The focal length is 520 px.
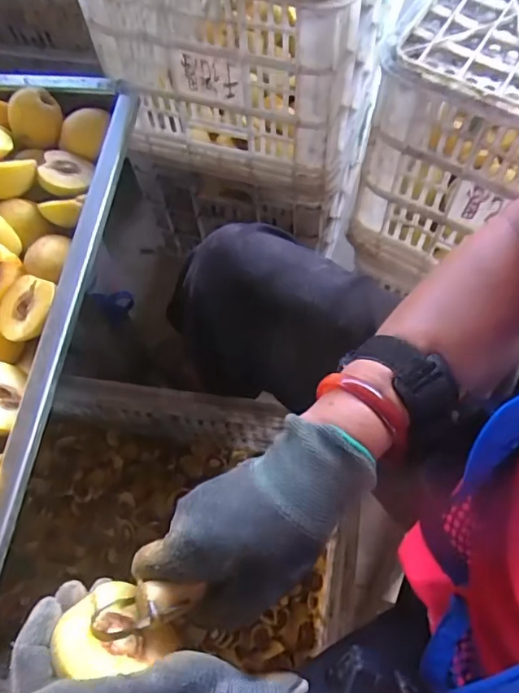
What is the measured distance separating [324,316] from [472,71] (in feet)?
0.892

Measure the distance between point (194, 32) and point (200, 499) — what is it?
1.848 feet

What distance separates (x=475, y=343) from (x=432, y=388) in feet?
0.137

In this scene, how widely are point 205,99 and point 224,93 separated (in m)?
0.032

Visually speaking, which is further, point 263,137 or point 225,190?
point 225,190

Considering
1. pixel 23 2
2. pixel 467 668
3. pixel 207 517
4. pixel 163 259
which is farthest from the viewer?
pixel 163 259

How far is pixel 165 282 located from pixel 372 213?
0.530 m

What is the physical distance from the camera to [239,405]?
0.638 m

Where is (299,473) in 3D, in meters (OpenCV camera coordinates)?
(0.022, 0.069, 0.278)

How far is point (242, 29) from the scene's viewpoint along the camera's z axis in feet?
1.950

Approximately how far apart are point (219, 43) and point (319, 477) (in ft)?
1.808

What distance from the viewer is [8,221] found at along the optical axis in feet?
1.817

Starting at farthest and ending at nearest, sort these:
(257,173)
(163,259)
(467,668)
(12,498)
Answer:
(163,259) > (257,173) > (12,498) > (467,668)

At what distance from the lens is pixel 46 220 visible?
0.570 metres

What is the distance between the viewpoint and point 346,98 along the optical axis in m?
0.686

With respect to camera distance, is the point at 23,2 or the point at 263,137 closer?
the point at 263,137

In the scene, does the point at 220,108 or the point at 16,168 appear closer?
the point at 16,168

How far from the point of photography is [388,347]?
32.1cm

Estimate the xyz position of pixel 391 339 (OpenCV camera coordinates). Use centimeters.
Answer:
(8.3, -0.4, 32.4)

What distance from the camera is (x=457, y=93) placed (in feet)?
1.556

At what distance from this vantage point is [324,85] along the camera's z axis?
0.616m

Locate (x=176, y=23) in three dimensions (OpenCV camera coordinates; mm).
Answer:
(-96, -374, 618)

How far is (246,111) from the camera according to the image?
69.4 cm
